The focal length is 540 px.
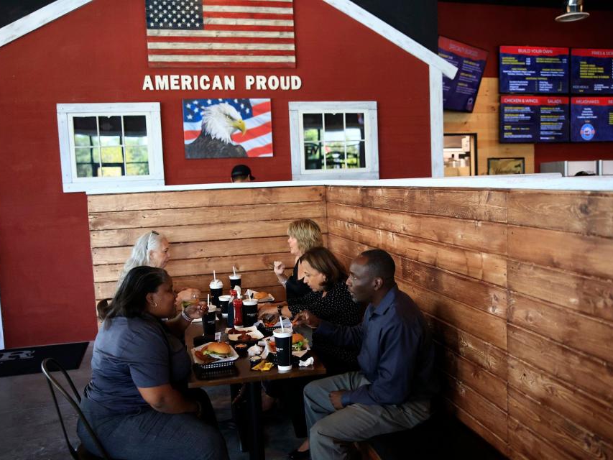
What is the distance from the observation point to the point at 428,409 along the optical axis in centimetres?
277

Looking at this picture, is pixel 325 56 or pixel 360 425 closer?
pixel 360 425

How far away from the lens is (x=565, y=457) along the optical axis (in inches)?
80.2

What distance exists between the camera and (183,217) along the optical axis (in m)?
4.98

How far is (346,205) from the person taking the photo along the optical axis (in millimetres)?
4661

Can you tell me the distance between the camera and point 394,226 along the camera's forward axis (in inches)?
142

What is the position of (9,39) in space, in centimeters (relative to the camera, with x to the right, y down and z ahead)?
(-339, -217, 618)

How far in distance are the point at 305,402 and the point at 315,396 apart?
11 cm

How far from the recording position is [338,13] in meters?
6.98

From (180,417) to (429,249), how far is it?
1.62 metres

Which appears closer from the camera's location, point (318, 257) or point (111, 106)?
point (318, 257)

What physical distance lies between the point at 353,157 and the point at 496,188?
4774 mm

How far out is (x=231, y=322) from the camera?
11.9 ft

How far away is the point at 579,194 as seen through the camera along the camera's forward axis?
6.25 feet

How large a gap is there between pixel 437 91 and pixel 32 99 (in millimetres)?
5080

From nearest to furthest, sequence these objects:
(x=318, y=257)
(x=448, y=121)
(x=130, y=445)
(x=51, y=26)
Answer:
(x=130, y=445) < (x=318, y=257) < (x=51, y=26) < (x=448, y=121)

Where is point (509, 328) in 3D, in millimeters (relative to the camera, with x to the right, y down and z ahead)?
(892, 430, 2356)

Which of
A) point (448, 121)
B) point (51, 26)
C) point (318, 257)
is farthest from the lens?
point (448, 121)

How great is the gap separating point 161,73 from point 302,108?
1.79 m

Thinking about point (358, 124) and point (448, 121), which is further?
point (448, 121)

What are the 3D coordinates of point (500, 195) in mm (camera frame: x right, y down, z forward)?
(863, -155, 2389)

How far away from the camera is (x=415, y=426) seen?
2.72 m

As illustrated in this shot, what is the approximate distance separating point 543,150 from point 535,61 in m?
1.58
